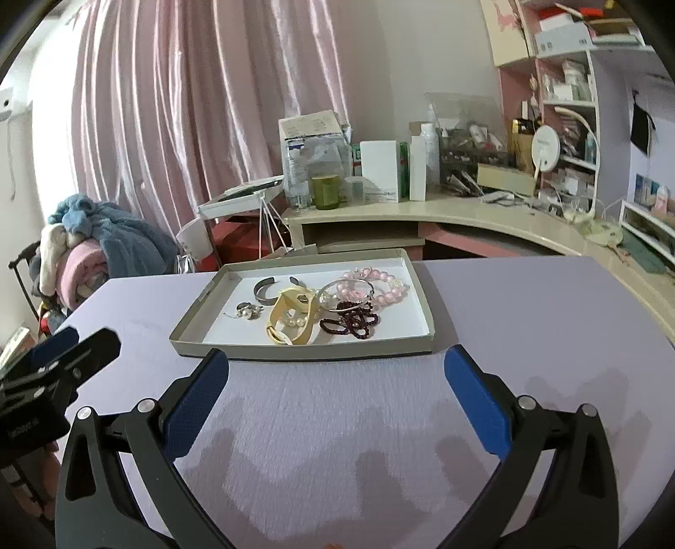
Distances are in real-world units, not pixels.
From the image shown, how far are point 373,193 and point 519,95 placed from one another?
90.9 centimetres

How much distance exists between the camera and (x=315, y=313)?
295mm

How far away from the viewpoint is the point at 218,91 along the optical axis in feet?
2.662

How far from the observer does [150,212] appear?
1061mm

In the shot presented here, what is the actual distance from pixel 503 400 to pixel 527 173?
100.7 cm

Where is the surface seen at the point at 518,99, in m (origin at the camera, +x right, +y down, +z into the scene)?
(0.818, -0.792, 0.752)

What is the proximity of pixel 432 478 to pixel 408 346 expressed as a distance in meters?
0.126

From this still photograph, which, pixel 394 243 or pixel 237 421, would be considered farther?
pixel 394 243

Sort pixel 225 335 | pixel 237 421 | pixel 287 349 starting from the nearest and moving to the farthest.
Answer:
1. pixel 237 421
2. pixel 287 349
3. pixel 225 335

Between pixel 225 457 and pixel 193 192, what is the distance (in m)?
1.071

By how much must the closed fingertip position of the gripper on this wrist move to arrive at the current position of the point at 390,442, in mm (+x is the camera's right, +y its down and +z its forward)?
(40, 93, 38)

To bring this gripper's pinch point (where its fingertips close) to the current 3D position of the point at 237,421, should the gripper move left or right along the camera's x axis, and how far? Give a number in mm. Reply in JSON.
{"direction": "left", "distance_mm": 90}

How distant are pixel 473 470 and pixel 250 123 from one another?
1120mm

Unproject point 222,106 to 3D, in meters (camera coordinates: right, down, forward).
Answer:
(-0.477, -0.704, 0.849)

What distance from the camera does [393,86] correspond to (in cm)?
82.6

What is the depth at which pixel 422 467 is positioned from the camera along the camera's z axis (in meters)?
0.144

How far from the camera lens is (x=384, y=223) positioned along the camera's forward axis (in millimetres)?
828

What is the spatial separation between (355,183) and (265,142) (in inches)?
18.06

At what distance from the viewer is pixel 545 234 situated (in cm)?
47.7

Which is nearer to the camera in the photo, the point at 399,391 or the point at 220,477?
the point at 220,477

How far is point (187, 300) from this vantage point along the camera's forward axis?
1.250 ft

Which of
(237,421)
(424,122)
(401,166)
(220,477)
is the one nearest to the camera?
(220,477)

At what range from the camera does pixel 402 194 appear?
0.772m

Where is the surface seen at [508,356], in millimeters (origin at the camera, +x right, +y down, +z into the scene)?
(176, 84, 215)

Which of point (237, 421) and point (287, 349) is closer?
point (237, 421)

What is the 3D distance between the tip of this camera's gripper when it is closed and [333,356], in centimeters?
12.3

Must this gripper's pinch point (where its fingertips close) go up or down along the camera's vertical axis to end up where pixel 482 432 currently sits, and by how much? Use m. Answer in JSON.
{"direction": "down", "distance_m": 0.017}
